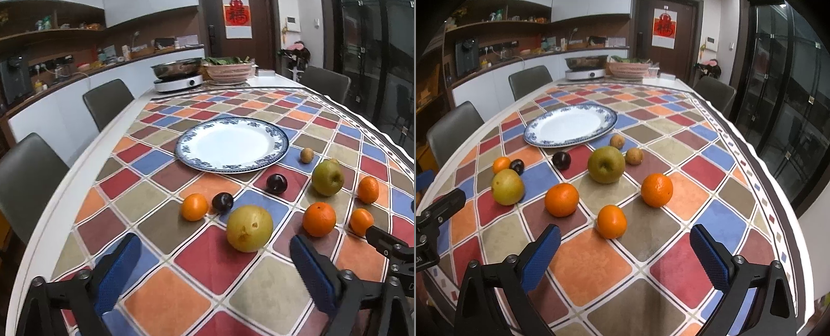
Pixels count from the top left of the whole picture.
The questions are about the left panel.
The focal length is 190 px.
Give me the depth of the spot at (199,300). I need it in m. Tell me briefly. The depth of the spot at (199,300) is 0.148 metres.
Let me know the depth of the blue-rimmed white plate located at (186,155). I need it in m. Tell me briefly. From the lens, the blue-rimmed white plate located at (186,155) is about 0.338 metres away.
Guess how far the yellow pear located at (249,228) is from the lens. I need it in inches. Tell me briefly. The yellow pear located at (249,228) appears at a camera distance of 6.3 inches.
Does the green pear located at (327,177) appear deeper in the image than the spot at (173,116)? no
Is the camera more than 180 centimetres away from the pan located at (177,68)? no
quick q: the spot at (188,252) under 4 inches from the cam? no
